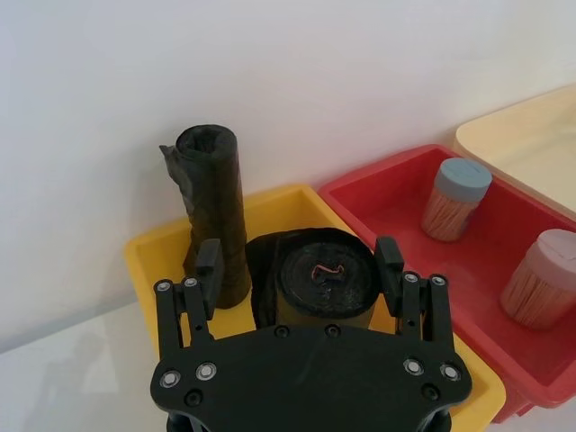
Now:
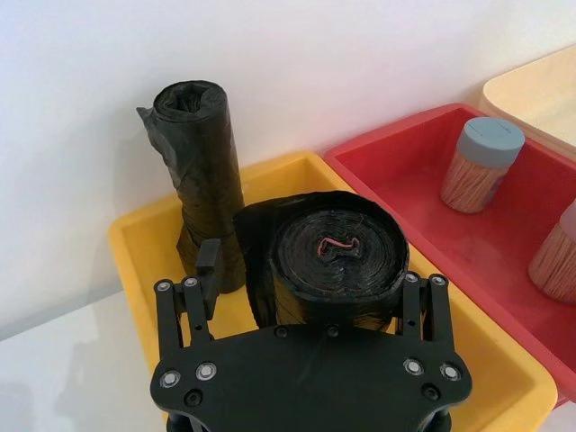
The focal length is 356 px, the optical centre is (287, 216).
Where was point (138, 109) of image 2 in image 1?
[160, 147]
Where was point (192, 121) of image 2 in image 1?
[208, 160]
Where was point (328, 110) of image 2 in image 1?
[321, 148]
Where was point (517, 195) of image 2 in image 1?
[488, 228]
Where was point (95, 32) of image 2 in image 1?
[130, 85]
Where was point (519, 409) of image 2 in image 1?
[475, 407]
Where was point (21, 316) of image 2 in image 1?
[37, 326]
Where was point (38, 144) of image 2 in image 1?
[72, 173]
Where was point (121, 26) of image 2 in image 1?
[152, 80]
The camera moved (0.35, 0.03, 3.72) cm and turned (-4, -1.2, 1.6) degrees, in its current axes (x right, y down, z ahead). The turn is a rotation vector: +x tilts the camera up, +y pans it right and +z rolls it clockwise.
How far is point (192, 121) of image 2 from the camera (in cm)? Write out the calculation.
Match in image 1: (208, 160)
Lens distortion: small
Corrected for the turn = (208, 160) rotated by (4, 1.2, -1.6) degrees = (213, 137)
Disparity in x = 213 − 192 = 21 px
Pixels from centre = 213 − 287 = -74 px
Depth = (focal length × move right − pixels from centre × move ahead) / disparity = (356 × 0.35 − (-74) × 3.72) / 21 = (124.6 − (-275.28)) / 21 = 399.88 / 21 = 19.0 cm
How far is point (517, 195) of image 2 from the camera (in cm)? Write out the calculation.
Match in image 1: (488, 228)
Lens distortion: small
Corrected for the turn = (488, 228) rotated by (4, 1.2, -1.6) degrees = (498, 197)
Disparity in x = 498 − 517 = -19 px
Pixels from centre = 498 − 287 = 211 px
Depth = (focal length × move right − pixels from centre × move ahead) / disparity = (356 × 0.35 − 211 × 3.72) / (-19) = (124.6 − 784.92) / (-19) = -660.32 / (-19) = 34.8 cm
